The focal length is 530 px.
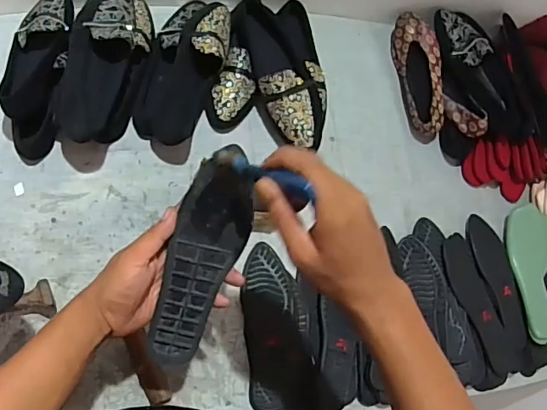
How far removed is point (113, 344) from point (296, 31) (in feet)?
1.865

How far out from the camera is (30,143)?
66.8 centimetres

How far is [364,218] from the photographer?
1.303 ft

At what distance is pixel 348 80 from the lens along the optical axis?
35.44 inches

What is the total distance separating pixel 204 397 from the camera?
2.255ft

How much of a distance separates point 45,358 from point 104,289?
0.084 meters

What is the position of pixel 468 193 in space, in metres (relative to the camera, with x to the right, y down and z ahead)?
(0.358, -0.034, 0.913)

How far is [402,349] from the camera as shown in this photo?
1.322 ft

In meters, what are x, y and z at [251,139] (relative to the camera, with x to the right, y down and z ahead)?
(-0.032, -0.100, 0.808)

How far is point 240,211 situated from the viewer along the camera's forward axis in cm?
52.1

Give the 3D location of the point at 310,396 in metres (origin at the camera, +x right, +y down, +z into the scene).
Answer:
(0.060, 0.268, 0.714)

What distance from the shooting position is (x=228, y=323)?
0.726 metres

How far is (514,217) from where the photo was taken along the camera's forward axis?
903mm

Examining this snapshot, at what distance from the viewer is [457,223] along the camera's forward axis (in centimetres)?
88.0
